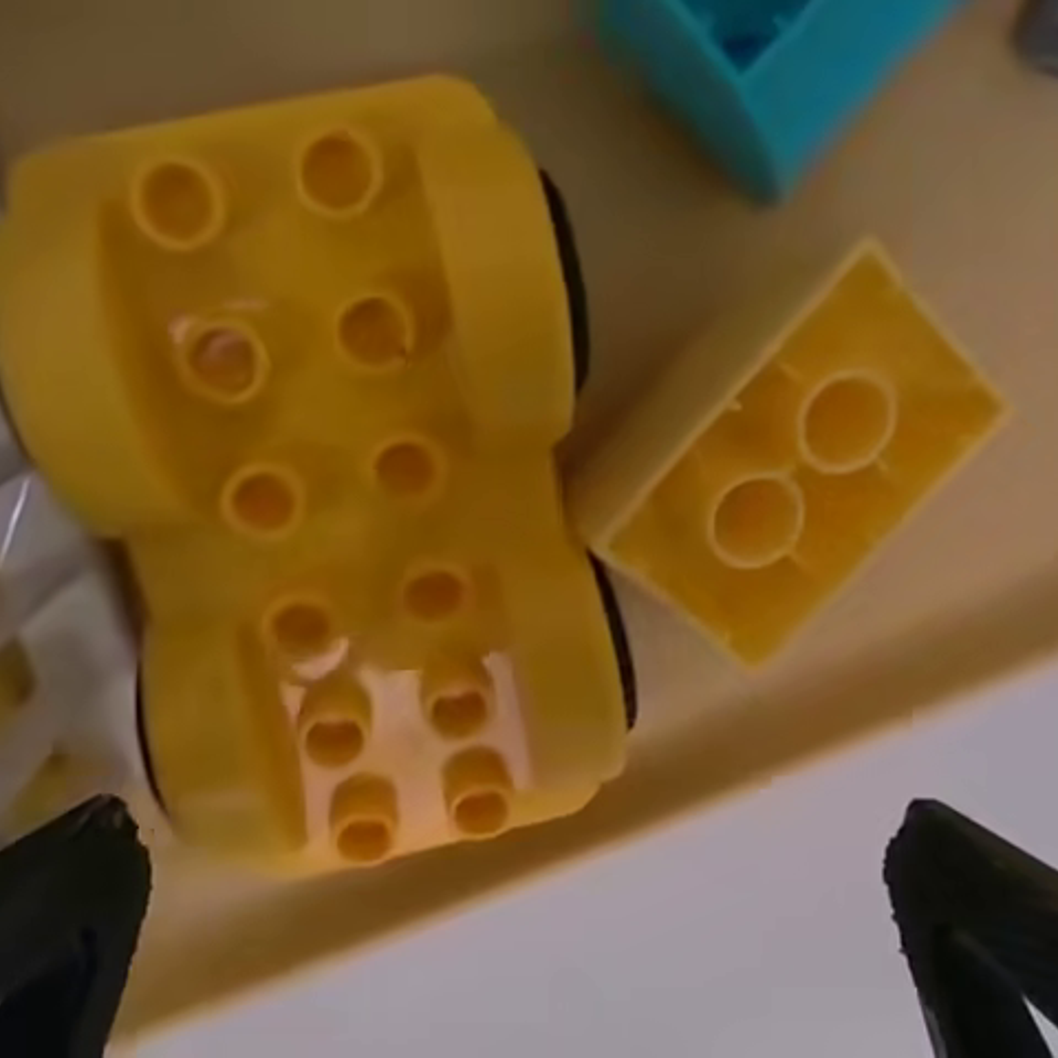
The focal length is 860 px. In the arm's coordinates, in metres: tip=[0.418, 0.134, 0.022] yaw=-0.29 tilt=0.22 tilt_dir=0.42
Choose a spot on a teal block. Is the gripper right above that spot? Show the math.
Teal block: at (768, 76)
Going straight down, the gripper lands at: (491, 773)
Offset right in the picture ~ 0.032 m
Offset up in the picture ~ 0.081 m
Picture right, in the arm's axes = (cos(yaw), sin(yaw)) = (cos(-0.29), sin(-0.29)) = (0.958, -0.286)
Picture up, in the arm's axes = (-sin(yaw), cos(yaw)) = (0.286, 0.958)
Move = offset right * picture right + offset up * picture up = 0.032 * (0.958, -0.286) + 0.081 * (0.286, 0.958) = (0.054, 0.068) m
Goal = tip + move = (0.418, 0.134) + (0.054, 0.068) = (0.472, 0.202) m
Distance to move = sqrt(0.054**2 + 0.068**2) = 0.087 m
Lined up (within 0.02 m)? 0.087 >= 0.02, so no
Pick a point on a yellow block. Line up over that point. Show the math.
Yellow block: at (794, 455)
Going straight down, the gripper lands at: (491, 773)
Offset right in the picture ~ 0.039 m
Offset up in the picture ~ 0.039 m
Picture right, in the arm's axes = (cos(yaw), sin(yaw)) = (cos(-0.29), sin(-0.29)) = (0.958, -0.286)
Picture up, in the arm's axes = (-sin(yaw), cos(yaw)) = (0.286, 0.958)
Move = offset right * picture right + offset up * picture up = 0.039 * (0.958, -0.286) + 0.039 * (0.286, 0.958) = (0.049, 0.026) m
Goal = tip + move = (0.418, 0.134) + (0.049, 0.026) = (0.467, 0.160) m
Distance to move = sqrt(0.049**2 + 0.026**2) = 0.055 m
Lined up to begin with (within 0.02 m)? 0.055 >= 0.02, so no
